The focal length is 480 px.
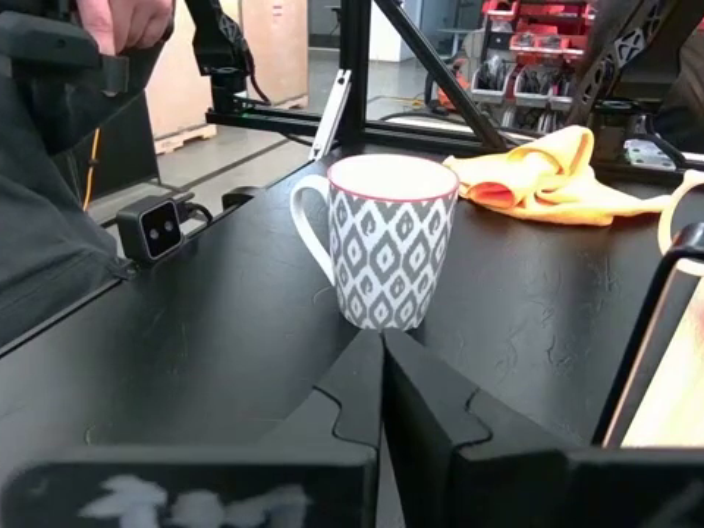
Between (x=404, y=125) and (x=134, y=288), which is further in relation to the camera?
(x=404, y=125)

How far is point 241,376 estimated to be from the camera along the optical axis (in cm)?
29.2

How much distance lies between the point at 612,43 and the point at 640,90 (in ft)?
0.22

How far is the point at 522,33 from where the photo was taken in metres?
2.11

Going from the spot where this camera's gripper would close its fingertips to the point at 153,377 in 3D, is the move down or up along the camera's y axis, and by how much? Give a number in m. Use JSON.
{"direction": "down", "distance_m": 0.051}

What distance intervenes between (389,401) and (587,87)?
0.67 m

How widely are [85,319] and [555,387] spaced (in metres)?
0.32

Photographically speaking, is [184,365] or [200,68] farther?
[200,68]

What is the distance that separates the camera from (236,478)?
0.03 m

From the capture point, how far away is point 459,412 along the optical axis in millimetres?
67

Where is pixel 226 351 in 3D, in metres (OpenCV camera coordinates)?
(-0.084, 0.058, 0.312)

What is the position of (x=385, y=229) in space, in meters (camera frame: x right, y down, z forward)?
(0.019, -0.020, 0.284)

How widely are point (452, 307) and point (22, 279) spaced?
362mm

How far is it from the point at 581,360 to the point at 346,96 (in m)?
0.52

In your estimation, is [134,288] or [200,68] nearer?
[134,288]

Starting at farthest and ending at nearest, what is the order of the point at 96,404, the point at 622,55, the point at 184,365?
the point at 622,55
the point at 184,365
the point at 96,404

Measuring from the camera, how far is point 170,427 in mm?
254

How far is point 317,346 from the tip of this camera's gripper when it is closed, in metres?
0.21

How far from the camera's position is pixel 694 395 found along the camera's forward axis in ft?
0.77

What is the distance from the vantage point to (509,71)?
7.097 feet

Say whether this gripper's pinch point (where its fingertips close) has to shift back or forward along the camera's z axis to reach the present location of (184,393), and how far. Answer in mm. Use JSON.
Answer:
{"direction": "forward", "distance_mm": 168}

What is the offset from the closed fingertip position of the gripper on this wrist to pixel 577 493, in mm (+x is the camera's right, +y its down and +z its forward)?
(11, -3, -75)

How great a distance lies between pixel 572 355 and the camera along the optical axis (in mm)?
323

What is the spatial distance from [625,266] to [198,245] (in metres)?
0.39

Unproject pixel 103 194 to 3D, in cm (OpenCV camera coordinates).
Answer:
(-127.9, -35.7, 238.2)

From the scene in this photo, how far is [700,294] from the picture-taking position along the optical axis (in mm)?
317

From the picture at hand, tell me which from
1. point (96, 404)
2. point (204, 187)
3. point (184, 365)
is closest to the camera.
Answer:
point (96, 404)
